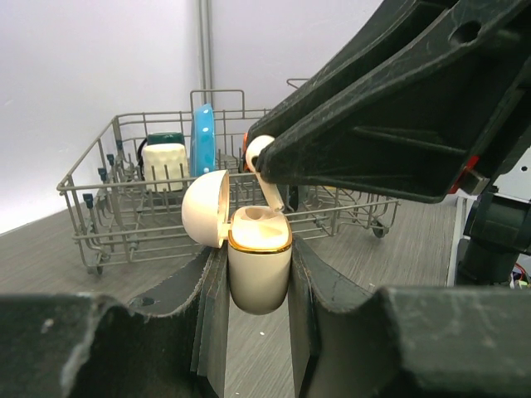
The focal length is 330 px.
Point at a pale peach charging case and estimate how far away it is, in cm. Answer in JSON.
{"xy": [257, 232], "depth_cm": 10.9}
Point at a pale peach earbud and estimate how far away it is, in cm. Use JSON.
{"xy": [270, 190], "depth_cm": 12.4}
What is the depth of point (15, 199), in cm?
62.0
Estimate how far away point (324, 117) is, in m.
0.111
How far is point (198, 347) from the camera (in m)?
0.068
